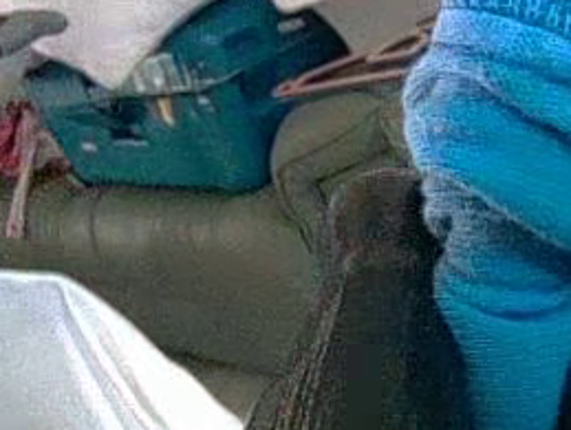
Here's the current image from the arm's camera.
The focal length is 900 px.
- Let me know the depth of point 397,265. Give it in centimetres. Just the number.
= 7.0
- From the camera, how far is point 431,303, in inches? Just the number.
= 2.6
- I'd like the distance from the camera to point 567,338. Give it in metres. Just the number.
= 0.064
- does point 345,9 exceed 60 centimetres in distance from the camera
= yes
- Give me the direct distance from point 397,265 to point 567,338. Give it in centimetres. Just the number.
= 1.4
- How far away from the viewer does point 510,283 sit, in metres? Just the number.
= 0.064
